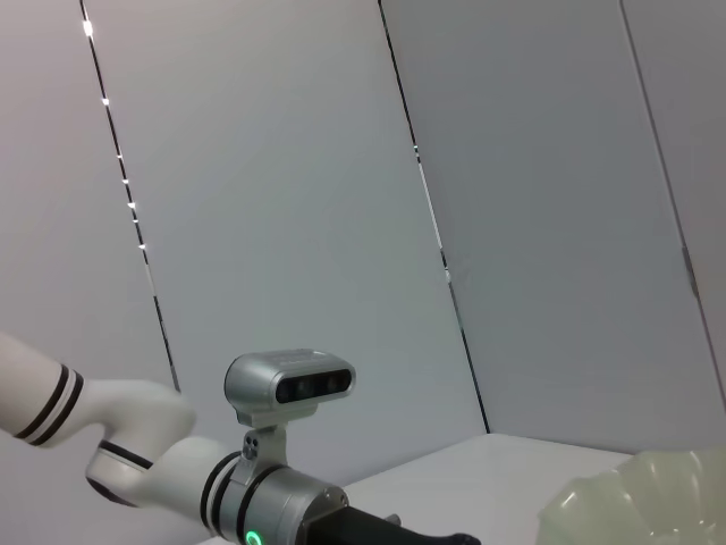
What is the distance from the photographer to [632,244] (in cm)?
70.4

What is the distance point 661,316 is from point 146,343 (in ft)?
1.971

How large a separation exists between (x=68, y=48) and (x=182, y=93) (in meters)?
0.144

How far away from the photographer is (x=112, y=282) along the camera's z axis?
0.862 metres

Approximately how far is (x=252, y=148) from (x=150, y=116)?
135mm

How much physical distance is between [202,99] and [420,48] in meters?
0.307

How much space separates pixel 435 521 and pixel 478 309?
0.344m

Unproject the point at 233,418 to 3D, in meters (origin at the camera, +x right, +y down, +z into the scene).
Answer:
(-0.179, 0.188, 0.896)

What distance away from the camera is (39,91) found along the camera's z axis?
0.854 m

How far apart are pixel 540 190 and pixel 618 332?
0.606 feet

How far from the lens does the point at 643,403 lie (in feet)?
2.424

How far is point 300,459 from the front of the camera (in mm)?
921

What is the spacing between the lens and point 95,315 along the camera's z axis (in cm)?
85.1

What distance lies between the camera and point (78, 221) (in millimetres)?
855

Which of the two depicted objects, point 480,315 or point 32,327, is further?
point 480,315

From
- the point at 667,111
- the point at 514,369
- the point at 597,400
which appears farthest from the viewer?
the point at 514,369

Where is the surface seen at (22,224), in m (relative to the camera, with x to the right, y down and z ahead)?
(-0.418, -0.060, 0.833)

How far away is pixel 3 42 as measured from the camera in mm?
846

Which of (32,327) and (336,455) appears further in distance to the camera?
(336,455)

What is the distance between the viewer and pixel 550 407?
0.875m

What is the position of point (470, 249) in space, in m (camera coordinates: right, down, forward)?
(0.139, -0.035, 0.956)

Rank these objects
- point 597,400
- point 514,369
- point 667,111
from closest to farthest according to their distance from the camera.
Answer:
point 667,111, point 597,400, point 514,369

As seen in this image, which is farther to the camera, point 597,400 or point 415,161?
point 415,161
